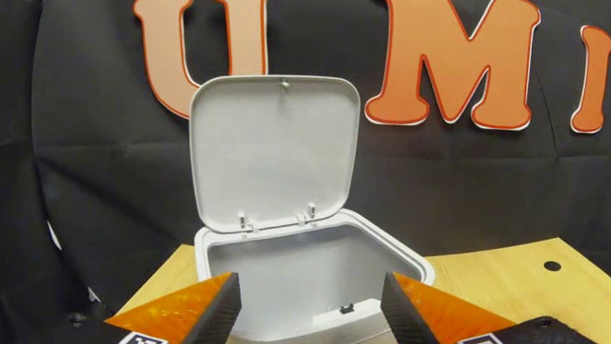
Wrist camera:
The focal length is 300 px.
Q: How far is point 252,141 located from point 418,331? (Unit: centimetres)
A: 28.3
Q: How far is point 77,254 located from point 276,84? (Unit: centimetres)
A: 82.4
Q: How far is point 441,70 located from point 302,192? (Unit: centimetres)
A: 34.8
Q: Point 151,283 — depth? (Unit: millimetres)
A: 606
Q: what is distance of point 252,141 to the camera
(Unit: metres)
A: 0.331
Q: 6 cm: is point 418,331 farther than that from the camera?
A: yes
